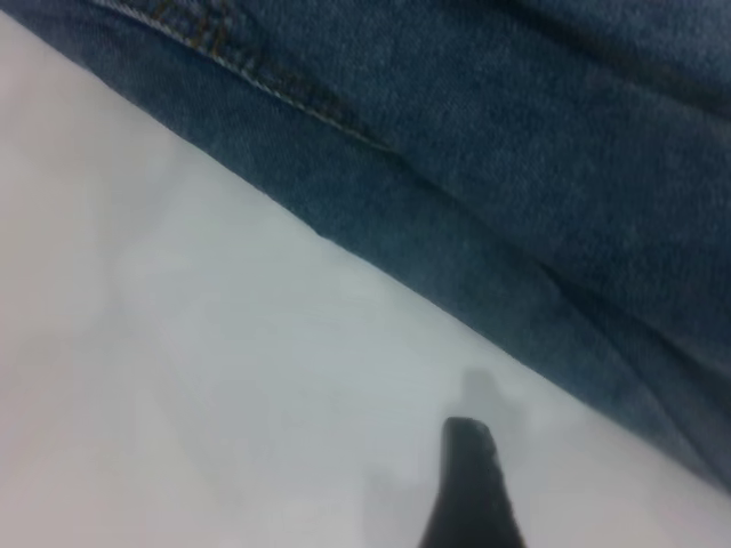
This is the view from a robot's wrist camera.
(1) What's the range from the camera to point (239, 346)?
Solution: 22.4 centimeters.
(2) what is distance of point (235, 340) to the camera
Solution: 22.4 centimeters.
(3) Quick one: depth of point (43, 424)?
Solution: 23.6 centimeters.
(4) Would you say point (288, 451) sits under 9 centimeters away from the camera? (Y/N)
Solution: N.
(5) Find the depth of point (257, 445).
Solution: 22.1 centimeters.
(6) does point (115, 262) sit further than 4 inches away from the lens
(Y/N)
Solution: Y.
